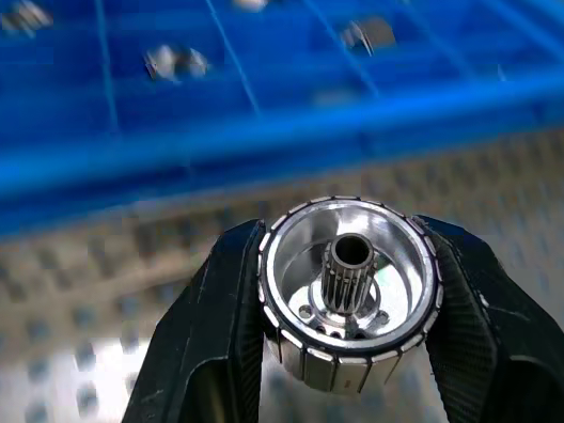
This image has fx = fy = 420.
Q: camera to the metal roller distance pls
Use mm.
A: 77
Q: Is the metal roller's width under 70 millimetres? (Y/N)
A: Y.
